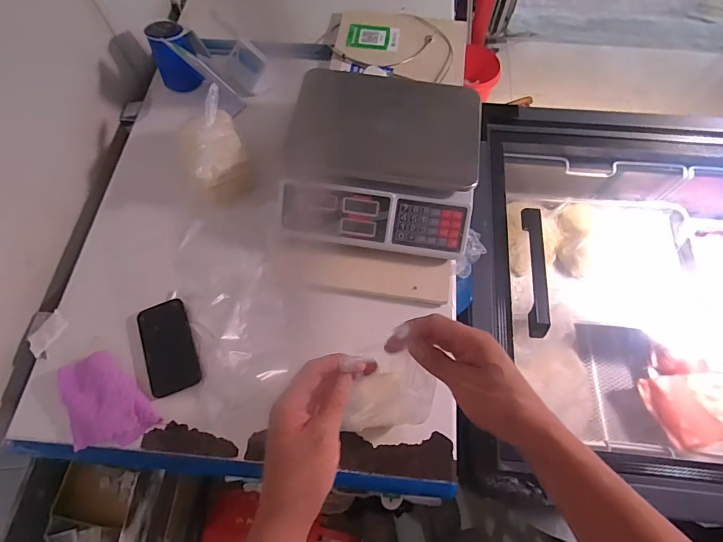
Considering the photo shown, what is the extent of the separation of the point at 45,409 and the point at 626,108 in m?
2.924

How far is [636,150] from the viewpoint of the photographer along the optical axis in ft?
3.178

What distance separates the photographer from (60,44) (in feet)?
2.465

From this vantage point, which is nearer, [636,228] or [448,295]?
[448,295]

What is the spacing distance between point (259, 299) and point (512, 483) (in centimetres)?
49.5

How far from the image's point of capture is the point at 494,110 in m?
0.999

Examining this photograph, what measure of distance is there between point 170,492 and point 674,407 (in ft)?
4.078

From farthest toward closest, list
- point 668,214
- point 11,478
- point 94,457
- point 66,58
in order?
point 668,214 > point 66,58 > point 11,478 > point 94,457

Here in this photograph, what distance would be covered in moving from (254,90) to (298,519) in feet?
2.775

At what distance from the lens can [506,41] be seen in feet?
7.746

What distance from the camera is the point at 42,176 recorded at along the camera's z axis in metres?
0.774

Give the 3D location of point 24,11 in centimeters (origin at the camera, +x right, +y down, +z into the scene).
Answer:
(-59.0, -45.5, 69.2)

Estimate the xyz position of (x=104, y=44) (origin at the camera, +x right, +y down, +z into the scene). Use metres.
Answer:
(-0.544, -0.481, 0.836)

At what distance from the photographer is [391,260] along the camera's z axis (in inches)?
27.74

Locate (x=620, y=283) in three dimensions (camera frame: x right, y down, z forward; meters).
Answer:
(0.859, 0.043, 1.310)

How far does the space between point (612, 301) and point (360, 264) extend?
108.7 centimetres

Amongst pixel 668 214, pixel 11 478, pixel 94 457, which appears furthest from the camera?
pixel 668 214

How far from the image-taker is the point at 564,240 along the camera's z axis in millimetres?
994

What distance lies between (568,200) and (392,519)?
114.9cm

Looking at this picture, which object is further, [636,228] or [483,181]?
[636,228]

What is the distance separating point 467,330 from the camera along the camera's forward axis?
0.381 metres

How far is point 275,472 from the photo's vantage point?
1.102 ft
